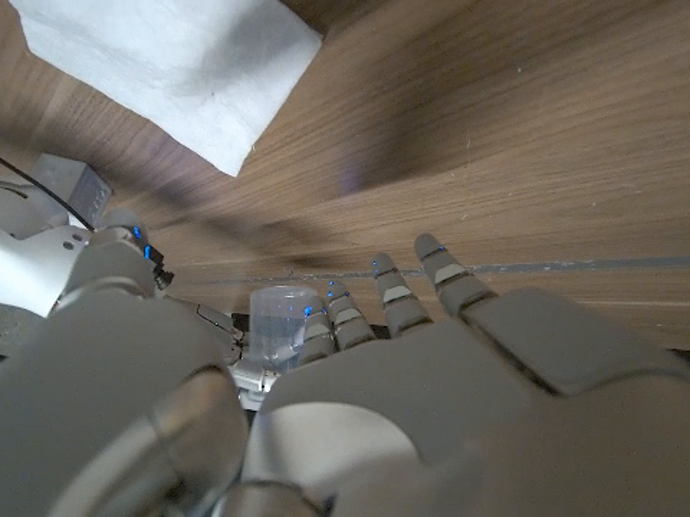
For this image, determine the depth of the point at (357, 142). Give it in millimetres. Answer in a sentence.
The point at (357, 142) is at a depth of 229 mm.

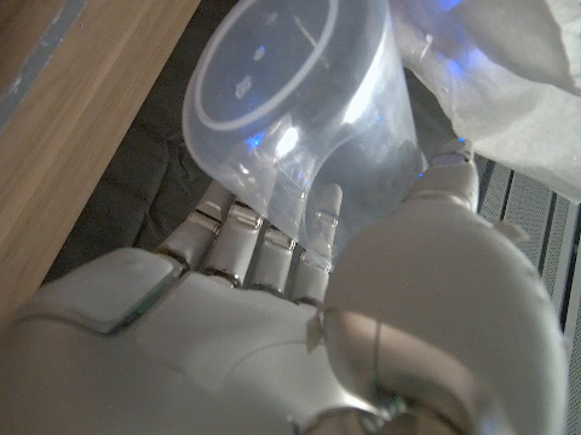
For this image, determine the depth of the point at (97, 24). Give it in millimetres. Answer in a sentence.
The point at (97, 24) is at a depth of 229 mm.

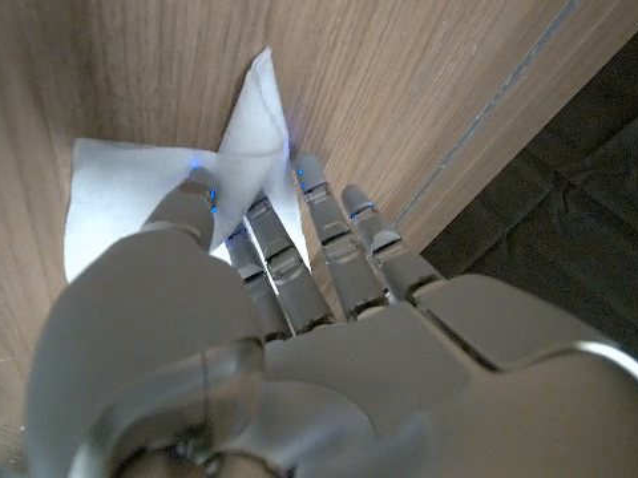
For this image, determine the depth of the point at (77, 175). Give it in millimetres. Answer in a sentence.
The point at (77, 175) is at a depth of 88 mm.

